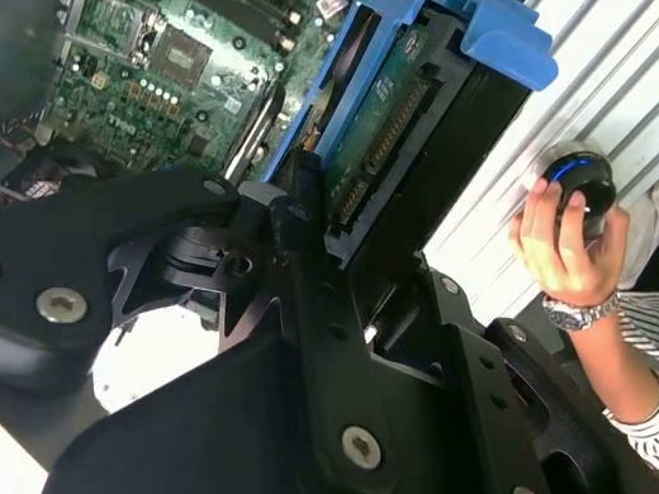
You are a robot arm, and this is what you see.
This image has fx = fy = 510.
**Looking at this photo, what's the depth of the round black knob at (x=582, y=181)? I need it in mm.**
450 mm.

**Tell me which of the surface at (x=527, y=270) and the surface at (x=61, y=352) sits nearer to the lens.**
The surface at (x=61, y=352).

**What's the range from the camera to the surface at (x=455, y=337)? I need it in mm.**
100 mm.

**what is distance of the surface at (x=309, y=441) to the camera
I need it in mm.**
63 mm.

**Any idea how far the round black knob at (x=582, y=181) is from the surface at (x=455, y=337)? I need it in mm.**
411 mm.

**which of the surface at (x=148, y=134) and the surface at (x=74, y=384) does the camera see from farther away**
The surface at (x=148, y=134).

